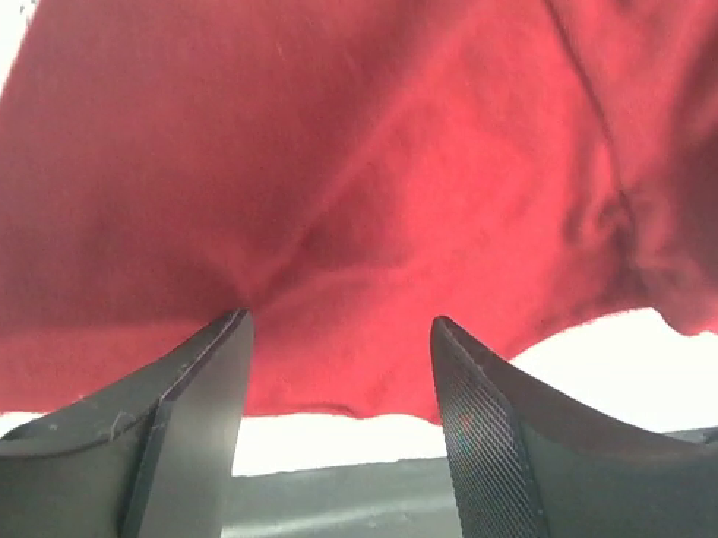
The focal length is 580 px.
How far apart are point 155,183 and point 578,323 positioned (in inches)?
6.65

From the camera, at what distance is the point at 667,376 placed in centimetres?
30.8

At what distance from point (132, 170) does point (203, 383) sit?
50 mm

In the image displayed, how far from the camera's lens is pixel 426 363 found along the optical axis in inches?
8.32

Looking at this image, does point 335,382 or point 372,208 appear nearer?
point 372,208

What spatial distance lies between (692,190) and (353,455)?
0.164 metres

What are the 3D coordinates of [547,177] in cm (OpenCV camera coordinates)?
(5.4, -2.6, 16.5)

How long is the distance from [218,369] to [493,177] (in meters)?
0.090

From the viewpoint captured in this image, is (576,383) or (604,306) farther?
(576,383)

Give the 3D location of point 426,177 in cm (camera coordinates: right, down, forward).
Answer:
(1.7, -2.4, 15.0)

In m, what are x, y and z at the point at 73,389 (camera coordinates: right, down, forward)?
(-0.078, 0.033, 0.154)

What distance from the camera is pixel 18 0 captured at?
0.091m

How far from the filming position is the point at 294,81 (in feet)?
0.394

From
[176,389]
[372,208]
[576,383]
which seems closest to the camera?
[176,389]

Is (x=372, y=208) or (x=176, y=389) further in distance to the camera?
(x=372, y=208)

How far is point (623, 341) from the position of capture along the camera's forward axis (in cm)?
25.7

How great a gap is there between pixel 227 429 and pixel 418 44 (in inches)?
3.63

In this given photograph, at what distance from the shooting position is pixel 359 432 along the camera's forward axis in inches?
9.26

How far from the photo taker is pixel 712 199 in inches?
6.83

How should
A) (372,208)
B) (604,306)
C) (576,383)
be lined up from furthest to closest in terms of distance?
(576,383)
(604,306)
(372,208)

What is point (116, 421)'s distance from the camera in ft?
0.246

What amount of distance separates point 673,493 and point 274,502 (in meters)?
0.232

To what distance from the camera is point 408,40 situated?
0.121 metres
